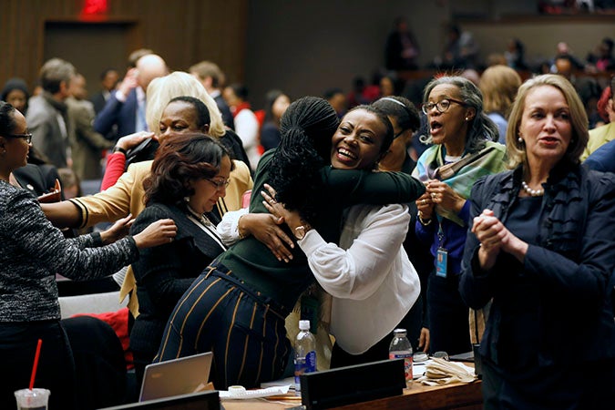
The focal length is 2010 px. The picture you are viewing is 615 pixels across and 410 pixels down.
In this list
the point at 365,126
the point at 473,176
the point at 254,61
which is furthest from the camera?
the point at 254,61

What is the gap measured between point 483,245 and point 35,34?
2011 centimetres

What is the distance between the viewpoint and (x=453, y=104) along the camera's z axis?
8.03 m

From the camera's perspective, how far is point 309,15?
1249 inches

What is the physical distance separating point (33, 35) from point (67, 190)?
38.3ft

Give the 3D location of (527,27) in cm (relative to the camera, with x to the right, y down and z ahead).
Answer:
(354, -285, 3234)

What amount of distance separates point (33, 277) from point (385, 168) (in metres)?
2.61

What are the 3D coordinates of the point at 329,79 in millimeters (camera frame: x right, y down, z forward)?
(350, -2006, 32250)

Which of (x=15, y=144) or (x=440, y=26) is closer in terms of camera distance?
(x=15, y=144)

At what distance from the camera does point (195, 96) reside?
906 centimetres

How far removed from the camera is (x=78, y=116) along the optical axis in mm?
19234

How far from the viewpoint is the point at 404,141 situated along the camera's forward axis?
869 centimetres

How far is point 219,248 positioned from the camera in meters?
7.08

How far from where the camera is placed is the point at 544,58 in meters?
30.0

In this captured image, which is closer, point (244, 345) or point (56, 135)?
point (244, 345)

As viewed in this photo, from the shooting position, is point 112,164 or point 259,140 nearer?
point 112,164

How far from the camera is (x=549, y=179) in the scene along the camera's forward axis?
5.26 m

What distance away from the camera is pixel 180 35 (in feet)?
89.9

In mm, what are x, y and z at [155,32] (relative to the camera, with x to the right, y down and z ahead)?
(-2035, -2309, 26937)

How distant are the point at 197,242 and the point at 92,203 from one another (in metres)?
0.83

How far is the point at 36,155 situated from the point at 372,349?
3.71 m

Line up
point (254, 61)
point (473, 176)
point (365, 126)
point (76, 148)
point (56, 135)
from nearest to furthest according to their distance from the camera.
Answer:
point (365, 126), point (473, 176), point (56, 135), point (76, 148), point (254, 61)

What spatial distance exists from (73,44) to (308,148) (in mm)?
20175
